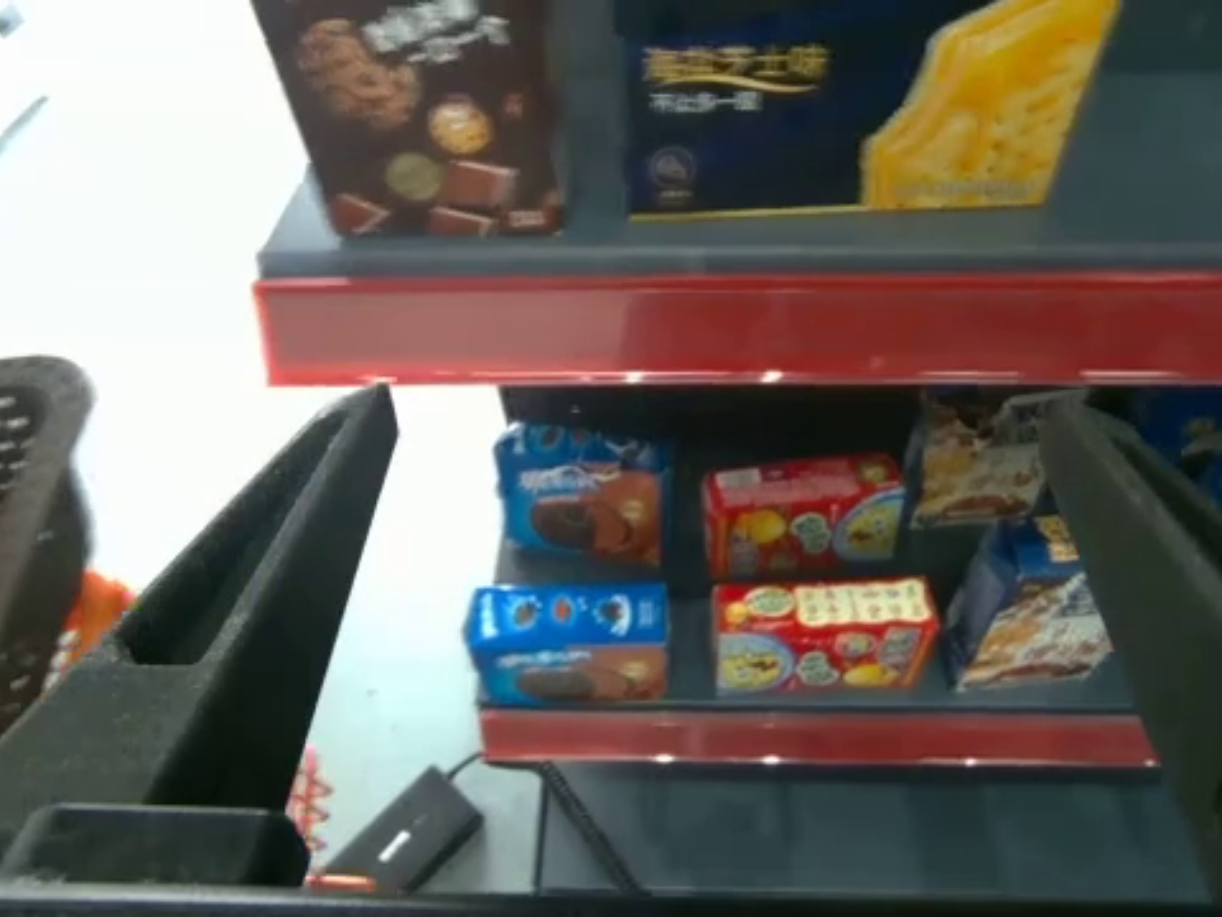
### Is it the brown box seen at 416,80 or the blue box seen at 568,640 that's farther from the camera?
blue box

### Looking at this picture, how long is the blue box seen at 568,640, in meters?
0.123

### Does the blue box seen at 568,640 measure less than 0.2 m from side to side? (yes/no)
Yes.

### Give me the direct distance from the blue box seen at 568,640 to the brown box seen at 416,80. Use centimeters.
35.7

